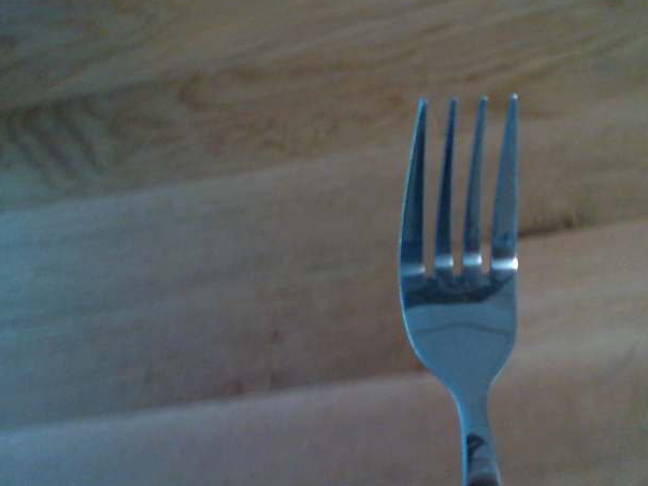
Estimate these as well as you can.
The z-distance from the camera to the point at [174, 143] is 284 mm.
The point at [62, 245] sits 283 mm from the camera.
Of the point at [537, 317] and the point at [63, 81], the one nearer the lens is the point at [537, 317].
